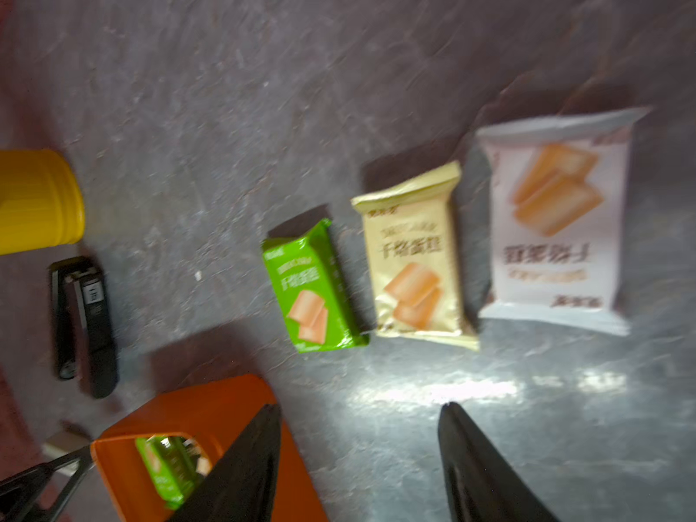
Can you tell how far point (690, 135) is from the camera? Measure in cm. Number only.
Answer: 10.0
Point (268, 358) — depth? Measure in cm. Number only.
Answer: 23.0
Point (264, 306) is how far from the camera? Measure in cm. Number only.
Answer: 21.9
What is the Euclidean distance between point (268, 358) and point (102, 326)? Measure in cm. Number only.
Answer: 22.4
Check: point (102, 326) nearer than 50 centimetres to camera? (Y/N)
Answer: Y
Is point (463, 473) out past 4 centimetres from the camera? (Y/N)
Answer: Y
